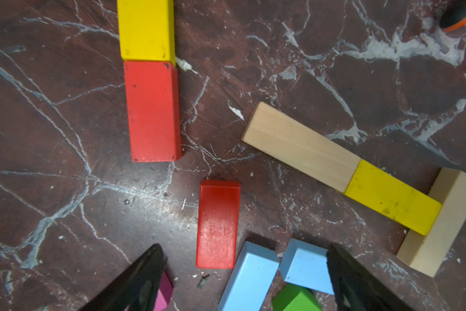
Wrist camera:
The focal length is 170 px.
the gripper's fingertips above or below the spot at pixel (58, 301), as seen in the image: Above
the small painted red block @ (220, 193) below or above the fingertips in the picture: Above
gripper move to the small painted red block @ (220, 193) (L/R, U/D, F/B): Left by 19 millimetres, up by 7 millimetres, forward by 38 millimetres
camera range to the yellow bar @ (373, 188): 141 millimetres
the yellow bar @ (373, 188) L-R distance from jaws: Right by 103 millimetres
